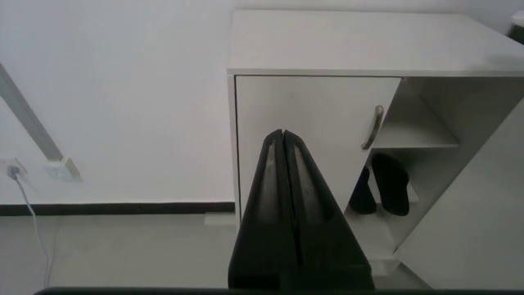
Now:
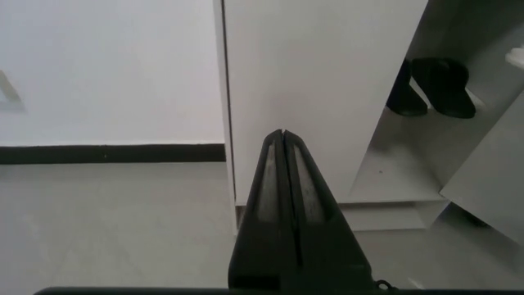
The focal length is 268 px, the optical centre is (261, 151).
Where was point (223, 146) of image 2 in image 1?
[233, 203]
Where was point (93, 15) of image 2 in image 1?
[142, 128]
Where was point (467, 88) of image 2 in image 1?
[409, 186]
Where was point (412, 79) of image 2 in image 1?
[370, 176]
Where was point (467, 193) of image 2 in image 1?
[408, 256]
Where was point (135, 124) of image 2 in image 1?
[165, 190]
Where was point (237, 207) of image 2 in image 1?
hidden
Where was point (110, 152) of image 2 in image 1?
[144, 207]
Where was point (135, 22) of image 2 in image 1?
[171, 132]
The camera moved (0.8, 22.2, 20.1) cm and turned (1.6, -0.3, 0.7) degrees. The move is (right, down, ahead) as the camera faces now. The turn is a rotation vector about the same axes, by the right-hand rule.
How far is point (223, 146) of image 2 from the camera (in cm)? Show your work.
In image 1: (233, 203)
Lens distortion: small
Without the rotation = (233, 203) rotated by (-1.6, 0.3, -0.7) degrees = (235, 211)
Parallax in y = 211 - 146 = 65 px
Pixels from centre = 211 - 151 = 60 px
Depth = (focal length * move down - pixels from centre * move ahead) / parallax = (268 * 22.2 - 60 * 20.1) / 65 = (5949.6 - 1206) / 65 = 4743.6 / 65 = 73.0 cm
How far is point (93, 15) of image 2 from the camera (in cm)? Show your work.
In image 1: (142, 128)
Lens distortion: small
Without the rotation = (142, 128) rotated by (-1.6, 0.3, -0.7) degrees = (144, 137)
Parallax in y = 137 - 15 = 122 px
Pixels from centre = 137 - 151 = -14 px
Depth = (focal length * move down - pixels from centre * move ahead) / parallax = (268 * 22.2 - (-14) * 20.1) / 122 = (5949.6 - (-281.4)) / 122 = 6231 / 122 = 51.1 cm
